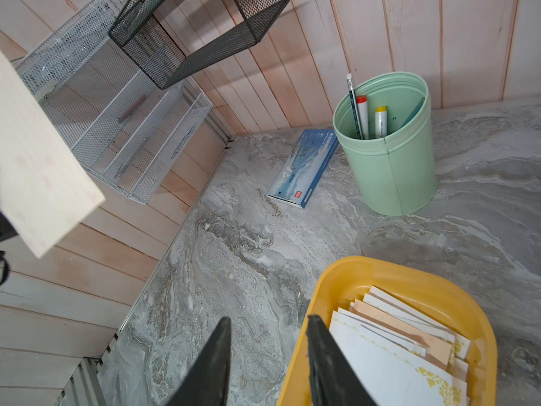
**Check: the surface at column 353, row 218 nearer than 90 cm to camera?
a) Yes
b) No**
a

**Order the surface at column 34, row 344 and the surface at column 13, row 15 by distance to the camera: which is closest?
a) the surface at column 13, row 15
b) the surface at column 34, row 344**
a

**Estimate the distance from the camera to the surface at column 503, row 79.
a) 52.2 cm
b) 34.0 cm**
b

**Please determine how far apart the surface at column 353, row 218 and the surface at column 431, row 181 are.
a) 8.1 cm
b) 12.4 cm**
b

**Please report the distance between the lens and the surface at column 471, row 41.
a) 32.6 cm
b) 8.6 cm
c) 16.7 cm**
a

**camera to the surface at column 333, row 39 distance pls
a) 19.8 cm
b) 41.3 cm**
b

